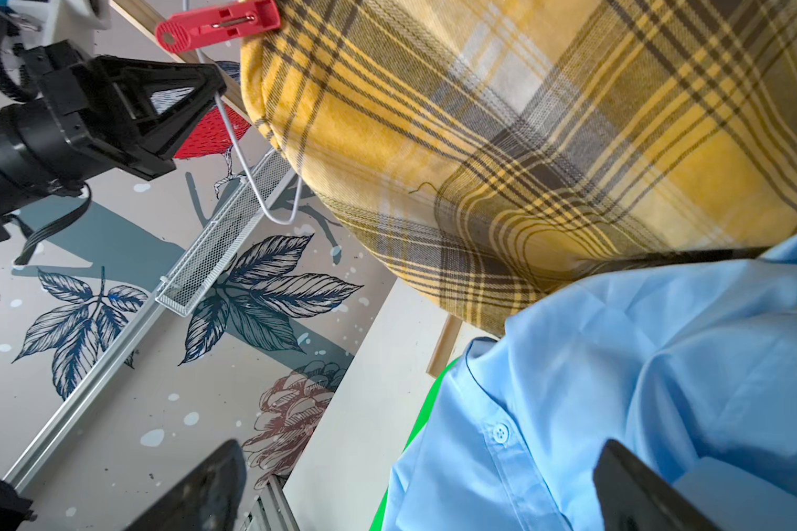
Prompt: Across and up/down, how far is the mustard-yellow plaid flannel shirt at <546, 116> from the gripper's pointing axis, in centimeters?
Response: Move 7.1 centimeters to the right and 6.5 centimeters up.

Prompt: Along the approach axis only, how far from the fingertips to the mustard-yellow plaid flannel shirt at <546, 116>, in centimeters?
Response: 14.7 centimeters in the pointing direction.

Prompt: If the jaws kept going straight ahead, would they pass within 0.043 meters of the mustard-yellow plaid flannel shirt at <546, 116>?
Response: No

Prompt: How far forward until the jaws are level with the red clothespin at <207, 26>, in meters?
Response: Approximately 0.130 meters.

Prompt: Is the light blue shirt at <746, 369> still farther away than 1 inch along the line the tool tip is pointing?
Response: Yes

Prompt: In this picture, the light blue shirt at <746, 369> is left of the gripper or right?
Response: Right, as far as I can tell.

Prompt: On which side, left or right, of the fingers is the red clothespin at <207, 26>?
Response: Left.

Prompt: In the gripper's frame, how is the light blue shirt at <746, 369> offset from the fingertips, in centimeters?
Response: The hand-frame displacement from the fingertips to the light blue shirt at <746, 369> is 15.1 centimeters to the right, 2.9 centimeters down and 6.2 centimeters forward.

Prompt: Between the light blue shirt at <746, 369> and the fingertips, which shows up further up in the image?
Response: In the image, the light blue shirt at <746, 369> appears further up.

